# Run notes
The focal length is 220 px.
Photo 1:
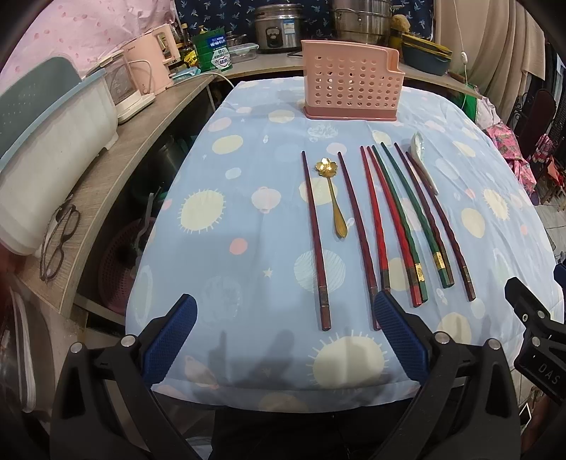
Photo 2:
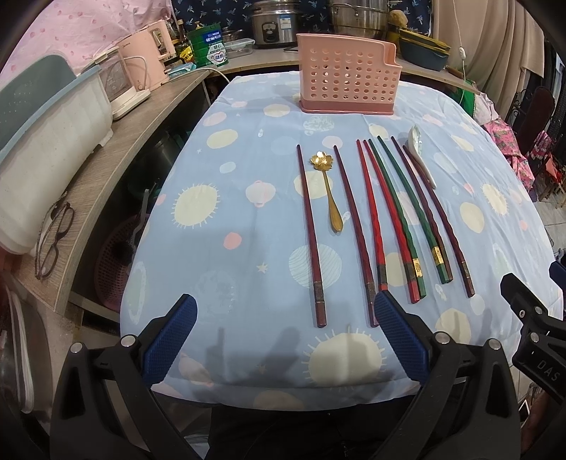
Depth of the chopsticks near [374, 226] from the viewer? Roughly 21.1 cm.
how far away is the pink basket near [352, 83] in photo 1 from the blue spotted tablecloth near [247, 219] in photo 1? Roughly 28.7 cm.
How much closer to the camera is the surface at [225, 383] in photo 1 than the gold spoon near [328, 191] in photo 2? 9.3 cm.
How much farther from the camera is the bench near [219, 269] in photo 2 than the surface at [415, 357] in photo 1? 14.2 cm.
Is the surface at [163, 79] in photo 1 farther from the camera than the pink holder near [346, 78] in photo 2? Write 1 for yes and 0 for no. 1
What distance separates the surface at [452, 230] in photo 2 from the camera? Roughly 19.7 cm.
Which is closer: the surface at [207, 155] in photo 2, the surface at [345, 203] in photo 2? The surface at [345, 203] in photo 2.
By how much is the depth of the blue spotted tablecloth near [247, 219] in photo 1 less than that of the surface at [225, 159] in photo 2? 5.0 cm.
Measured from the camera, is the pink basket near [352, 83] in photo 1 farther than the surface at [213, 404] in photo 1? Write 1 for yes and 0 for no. 1
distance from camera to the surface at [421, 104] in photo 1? Roughly 40.6 cm.
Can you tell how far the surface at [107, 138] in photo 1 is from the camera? Roughly 32.6 cm.
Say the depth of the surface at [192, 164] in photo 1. Roughly 31.6 cm.
